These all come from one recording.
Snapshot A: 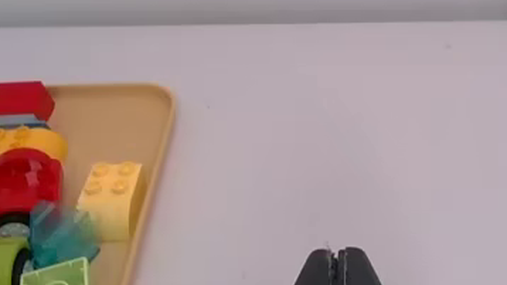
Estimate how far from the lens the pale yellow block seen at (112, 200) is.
33.0 cm

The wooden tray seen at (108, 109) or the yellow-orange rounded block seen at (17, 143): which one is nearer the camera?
The yellow-orange rounded block

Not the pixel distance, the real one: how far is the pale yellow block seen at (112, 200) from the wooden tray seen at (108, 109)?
12.5 cm

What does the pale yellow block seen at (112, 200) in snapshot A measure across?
3.7 cm

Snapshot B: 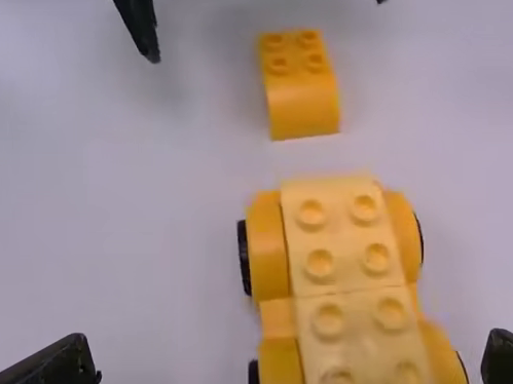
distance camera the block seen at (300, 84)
17.5 cm

